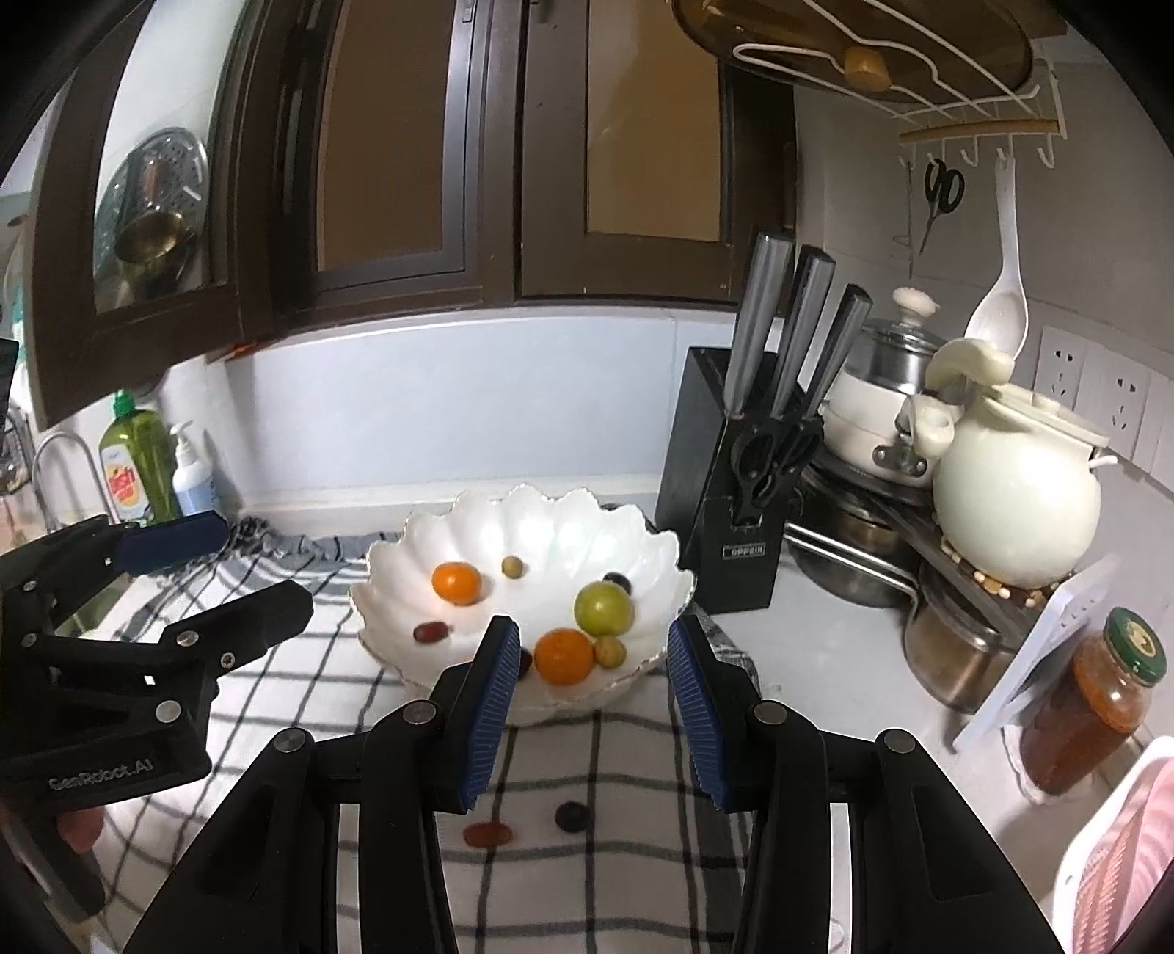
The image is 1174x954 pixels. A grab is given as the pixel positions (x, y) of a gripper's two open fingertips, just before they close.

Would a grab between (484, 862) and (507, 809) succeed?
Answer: No

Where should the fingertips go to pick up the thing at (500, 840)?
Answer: [[484, 813], [493, 862]]

